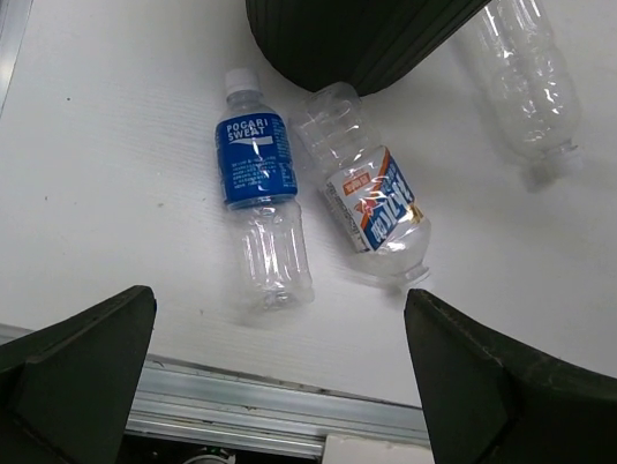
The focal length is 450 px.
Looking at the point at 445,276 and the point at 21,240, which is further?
the point at 445,276

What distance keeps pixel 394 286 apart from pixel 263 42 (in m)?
0.257

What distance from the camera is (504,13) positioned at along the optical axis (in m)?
0.476

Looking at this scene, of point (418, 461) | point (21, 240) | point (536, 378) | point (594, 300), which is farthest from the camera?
point (594, 300)

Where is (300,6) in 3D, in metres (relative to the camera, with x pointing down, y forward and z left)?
(-0.149, 0.302, 0.005)

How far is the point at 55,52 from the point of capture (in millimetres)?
404

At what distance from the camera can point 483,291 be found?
0.451 metres

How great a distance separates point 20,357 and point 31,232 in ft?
1.180

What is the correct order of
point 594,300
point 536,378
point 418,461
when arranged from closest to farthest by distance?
point 536,378 < point 418,461 < point 594,300

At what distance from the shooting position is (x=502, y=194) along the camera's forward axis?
0.462 metres

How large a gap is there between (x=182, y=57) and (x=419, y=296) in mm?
370

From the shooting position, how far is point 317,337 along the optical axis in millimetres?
422

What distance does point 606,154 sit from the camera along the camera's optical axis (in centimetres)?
48.4

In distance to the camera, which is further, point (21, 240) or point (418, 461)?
point (418, 461)

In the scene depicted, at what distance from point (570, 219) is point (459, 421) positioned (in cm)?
44.3

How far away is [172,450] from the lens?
38.9 centimetres

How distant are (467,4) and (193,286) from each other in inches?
11.93

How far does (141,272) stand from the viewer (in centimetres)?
40.1

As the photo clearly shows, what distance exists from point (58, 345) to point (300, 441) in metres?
0.368

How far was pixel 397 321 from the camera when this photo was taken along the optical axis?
0.435 meters

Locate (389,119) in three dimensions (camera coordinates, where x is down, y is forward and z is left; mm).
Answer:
(-110, 449, -79)

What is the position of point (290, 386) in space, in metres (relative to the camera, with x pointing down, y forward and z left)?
(0.143, 0.416, 0.017)
